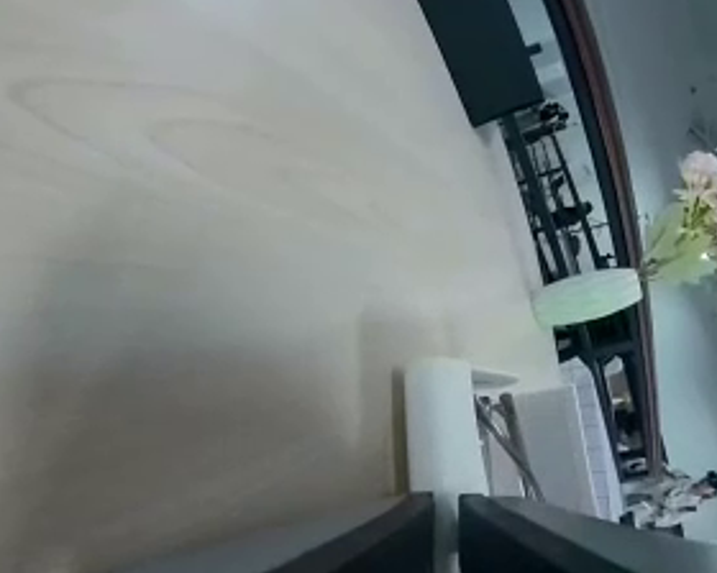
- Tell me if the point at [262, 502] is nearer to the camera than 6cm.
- no
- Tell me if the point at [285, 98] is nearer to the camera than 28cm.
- yes
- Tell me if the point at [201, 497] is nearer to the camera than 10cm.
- yes
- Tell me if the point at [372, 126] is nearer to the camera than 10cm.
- no
